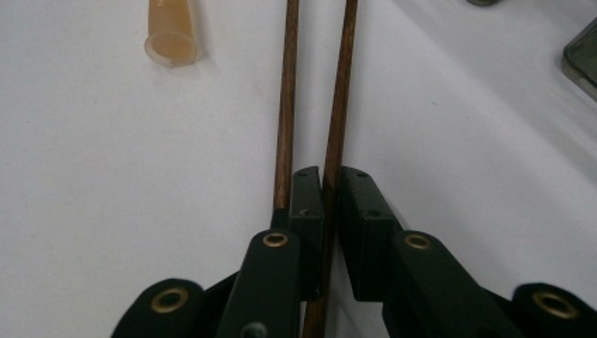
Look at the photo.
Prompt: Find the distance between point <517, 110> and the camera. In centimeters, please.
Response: approximately 12.6 centimeters

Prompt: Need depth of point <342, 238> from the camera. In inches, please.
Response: approximately 3.4 inches

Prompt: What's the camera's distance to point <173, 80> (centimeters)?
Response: approximately 13.7 centimeters

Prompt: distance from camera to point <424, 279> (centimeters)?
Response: approximately 5.6 centimeters

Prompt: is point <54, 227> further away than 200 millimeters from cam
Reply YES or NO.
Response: NO

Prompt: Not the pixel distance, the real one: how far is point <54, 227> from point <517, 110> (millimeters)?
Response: approximately 188 millimeters

